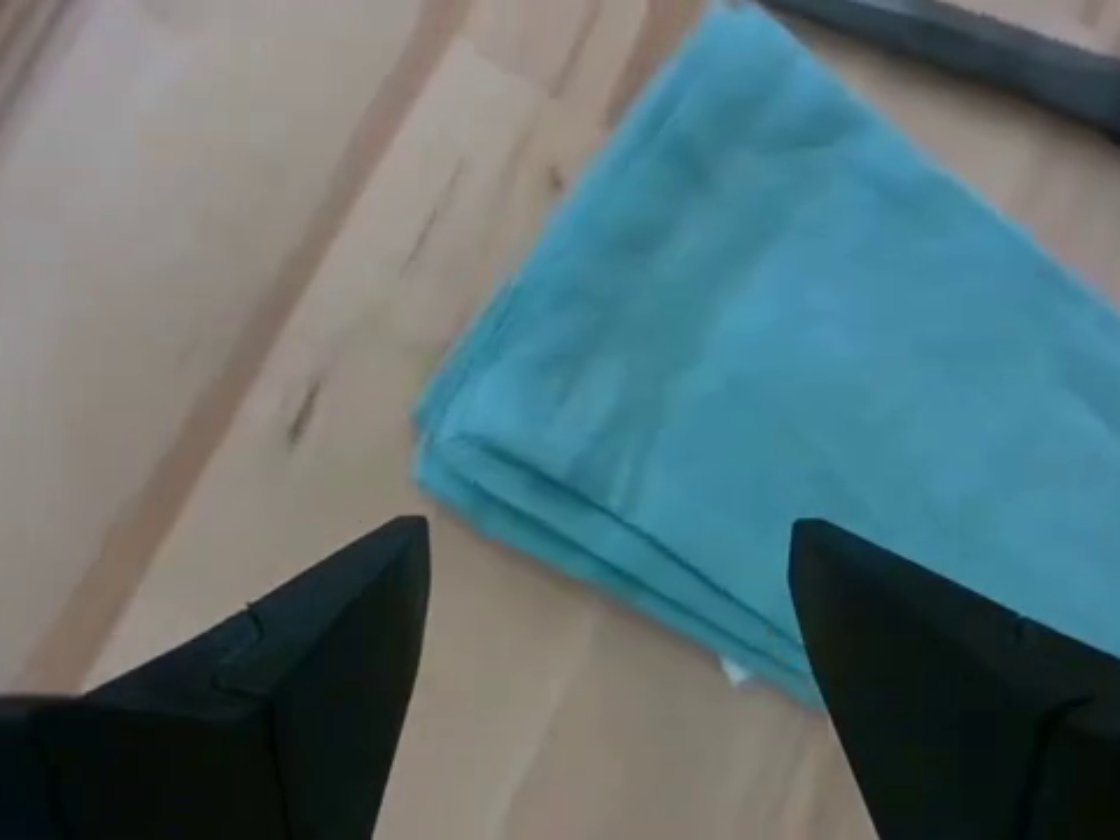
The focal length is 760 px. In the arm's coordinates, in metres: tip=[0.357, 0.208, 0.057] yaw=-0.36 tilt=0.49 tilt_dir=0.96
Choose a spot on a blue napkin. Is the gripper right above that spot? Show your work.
Blue napkin: pixel (785, 341)
Going straight down, the gripper lands at: (578, 547)
Error right in the image ~ 0.045 m
Error up in the image ~ 0.044 m
Image right, in the arm's axes = (cos(yaw), sin(yaw)) = (cos(-0.36), sin(-0.36)) = (0.936, -0.352)
Image up, in the arm's axes = (-sin(yaw), cos(yaw)) = (0.352, 0.936)
Move = error right * image right + error up * image up = 0.045 * (0.936, -0.352) + 0.044 * (0.352, 0.936) = (0.058, 0.025) m
Target = tip + move = (0.357, 0.208) + (0.058, 0.025) = (0.415, 0.233) m
Distance to move = sqrt(0.058**2 + 0.025**2) = 0.063 m
Lined up (within 0.02 m)? 0.063 >= 0.02, so no
